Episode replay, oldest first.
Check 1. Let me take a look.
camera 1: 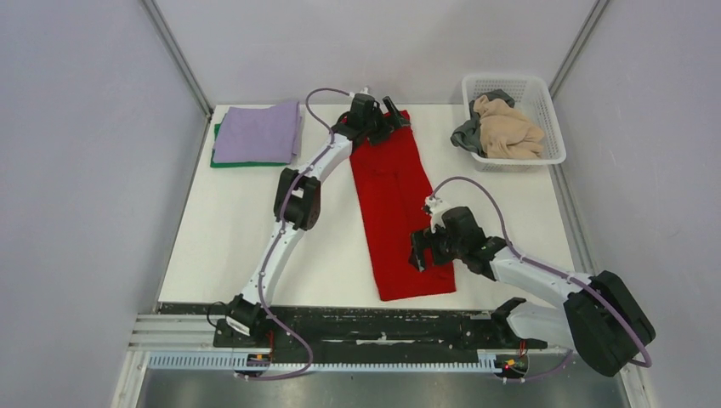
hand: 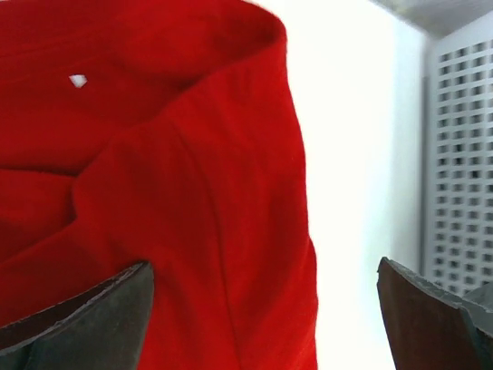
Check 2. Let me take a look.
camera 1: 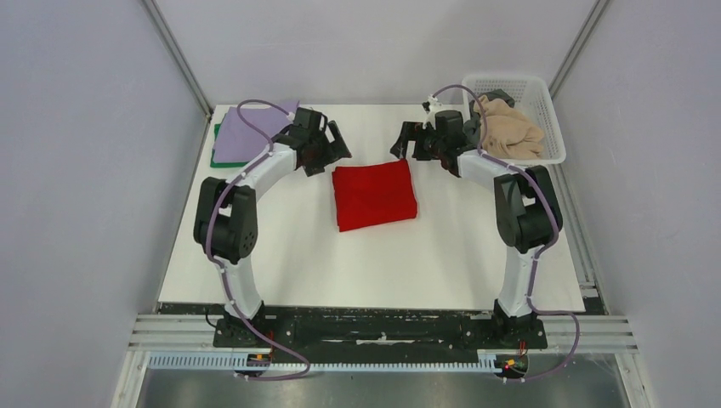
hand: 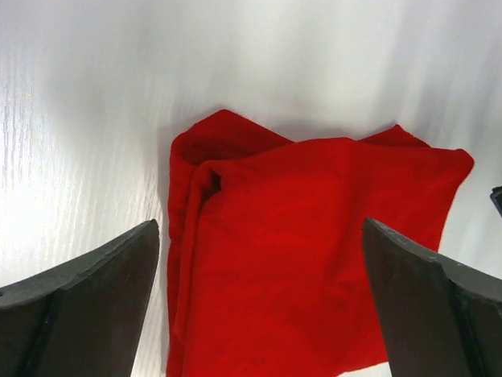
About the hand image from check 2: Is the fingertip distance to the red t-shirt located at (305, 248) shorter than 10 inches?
Yes

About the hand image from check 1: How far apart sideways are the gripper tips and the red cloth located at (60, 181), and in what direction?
Estimate: 2.5 inches left.

